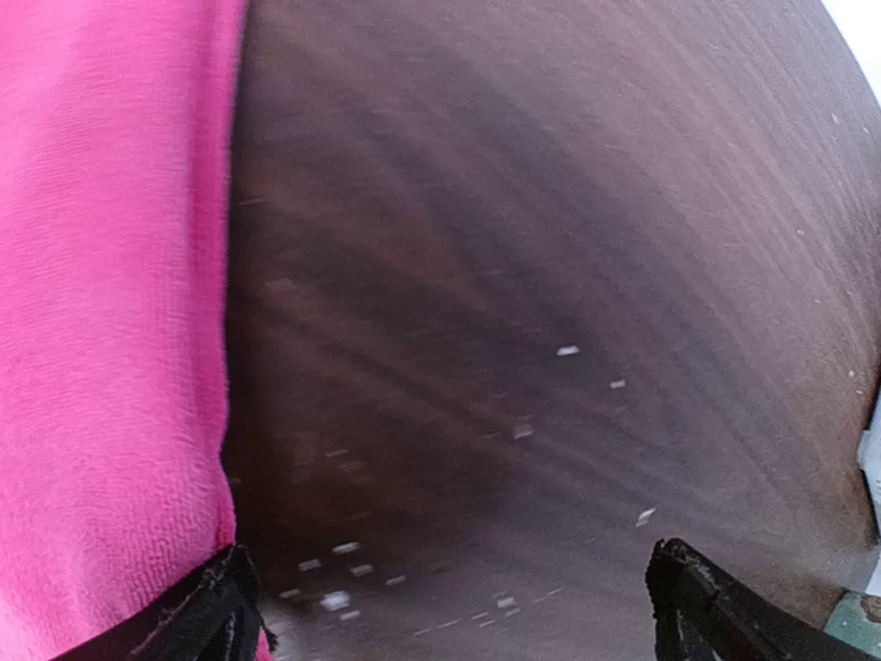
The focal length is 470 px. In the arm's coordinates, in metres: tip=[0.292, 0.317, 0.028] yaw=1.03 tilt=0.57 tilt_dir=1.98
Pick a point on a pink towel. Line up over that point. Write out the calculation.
Pink towel: at (117, 86)
Where the gripper would land: (428, 545)
Gap right in the picture ≈ -0.075 m
Gap up in the picture ≈ 0.107 m
Picture right, in the arm's axes = (cos(yaw), sin(yaw)) = (cos(1.03), sin(1.03)) = (0.515, 0.857)
Picture up, in the arm's axes = (-sin(yaw), cos(yaw)) = (-0.857, 0.515)
Move = gap right * picture right + gap up * picture up = -0.075 * (0.515, 0.857) + 0.107 * (-0.857, 0.515) = (-0.130, -0.009) m
Target = tip + move = (0.292, 0.317) + (-0.130, -0.009) = (0.162, 0.308) m
Length of the move = sqrt((-0.130)^2 + (-0.009)^2) = 0.130 m
Already lined up (within 0.02 m)? 0.130 >= 0.02, so no
